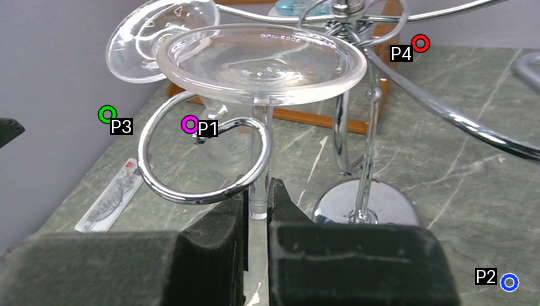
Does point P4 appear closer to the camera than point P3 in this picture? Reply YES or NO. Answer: YES
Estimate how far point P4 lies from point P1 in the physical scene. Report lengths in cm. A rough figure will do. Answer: about 52 centimetres
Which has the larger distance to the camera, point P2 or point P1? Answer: point P1
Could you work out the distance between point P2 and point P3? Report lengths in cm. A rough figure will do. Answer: about 80 centimetres
